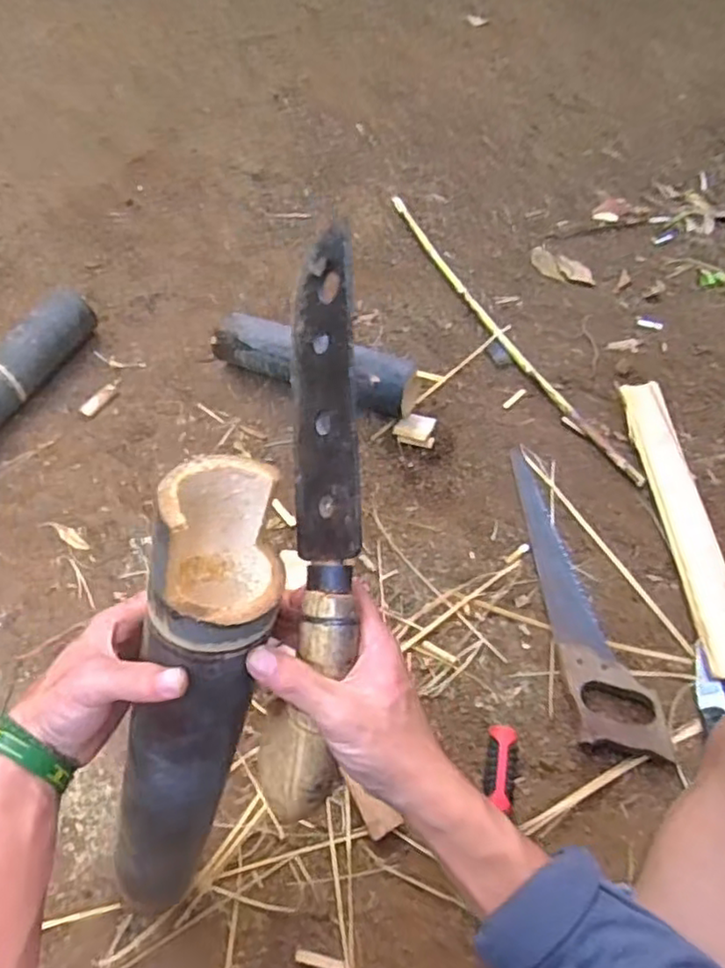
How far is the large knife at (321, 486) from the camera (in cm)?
42.2
